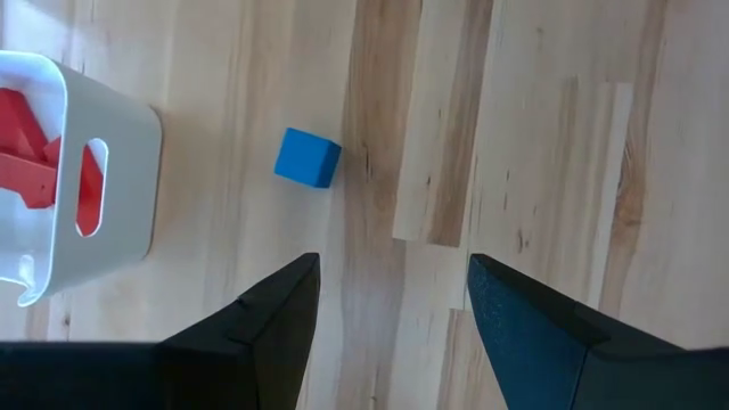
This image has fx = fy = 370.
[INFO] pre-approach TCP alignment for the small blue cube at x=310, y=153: 45 millimetres to the left / 10 millimetres up
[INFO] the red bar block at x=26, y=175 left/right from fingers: 250 millimetres to the left
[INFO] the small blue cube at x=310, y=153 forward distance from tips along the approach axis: 127 millimetres
